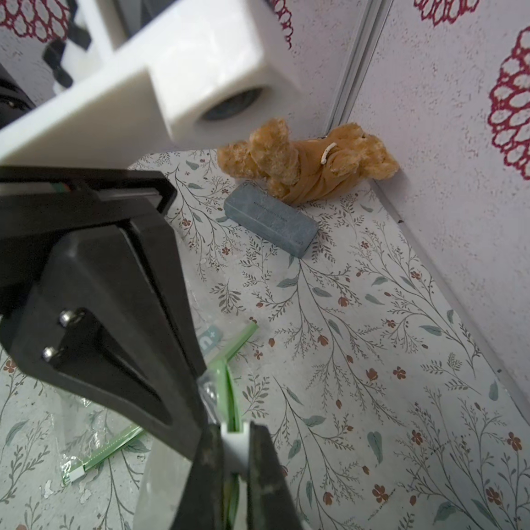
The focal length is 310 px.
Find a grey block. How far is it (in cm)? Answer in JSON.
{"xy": [253, 209], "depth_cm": 53.3}
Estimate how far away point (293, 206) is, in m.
0.59
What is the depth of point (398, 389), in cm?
41.8
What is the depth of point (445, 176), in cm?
52.7
